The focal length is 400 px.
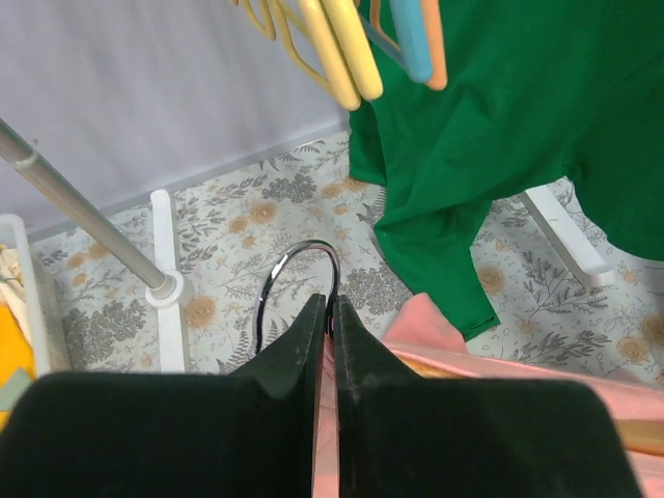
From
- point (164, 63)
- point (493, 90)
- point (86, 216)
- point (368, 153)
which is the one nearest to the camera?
point (493, 90)

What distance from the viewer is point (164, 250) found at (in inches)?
22.40

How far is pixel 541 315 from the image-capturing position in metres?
0.455

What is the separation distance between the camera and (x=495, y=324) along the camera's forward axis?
1.475ft

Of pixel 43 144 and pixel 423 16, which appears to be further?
pixel 43 144

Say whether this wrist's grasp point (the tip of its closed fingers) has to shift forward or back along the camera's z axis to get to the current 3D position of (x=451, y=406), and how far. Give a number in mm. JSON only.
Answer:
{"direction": "back", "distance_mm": 116}

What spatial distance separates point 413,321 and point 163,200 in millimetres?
422

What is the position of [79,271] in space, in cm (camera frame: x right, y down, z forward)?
(-38.4, 2.5, 60.0)

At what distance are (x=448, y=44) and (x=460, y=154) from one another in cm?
10.0

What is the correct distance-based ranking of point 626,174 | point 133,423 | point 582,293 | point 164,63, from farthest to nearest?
point 164,63
point 582,293
point 626,174
point 133,423

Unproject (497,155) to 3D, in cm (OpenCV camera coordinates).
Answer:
(15.3, -9.4, 37.7)

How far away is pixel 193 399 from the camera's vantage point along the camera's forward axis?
33 mm

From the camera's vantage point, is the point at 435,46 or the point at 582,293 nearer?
the point at 435,46

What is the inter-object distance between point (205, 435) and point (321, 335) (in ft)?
0.258

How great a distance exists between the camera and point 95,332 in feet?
1.763

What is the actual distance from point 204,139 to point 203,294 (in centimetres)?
25.8

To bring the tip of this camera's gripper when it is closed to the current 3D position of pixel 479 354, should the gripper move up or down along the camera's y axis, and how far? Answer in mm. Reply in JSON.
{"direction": "down", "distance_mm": 91}

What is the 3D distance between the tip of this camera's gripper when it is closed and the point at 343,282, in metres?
0.369

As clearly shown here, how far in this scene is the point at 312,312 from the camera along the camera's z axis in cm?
12.4

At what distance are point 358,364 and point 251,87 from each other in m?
0.593

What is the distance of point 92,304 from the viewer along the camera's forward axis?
563 millimetres

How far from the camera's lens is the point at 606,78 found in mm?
276

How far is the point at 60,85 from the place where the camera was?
511mm

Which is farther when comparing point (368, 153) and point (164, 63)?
point (368, 153)

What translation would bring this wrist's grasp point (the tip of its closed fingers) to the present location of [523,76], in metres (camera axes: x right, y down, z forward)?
(0.151, -0.158, 0.163)

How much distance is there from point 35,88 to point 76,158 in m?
0.112

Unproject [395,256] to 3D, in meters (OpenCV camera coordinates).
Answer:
(0.075, 0.003, 0.497)
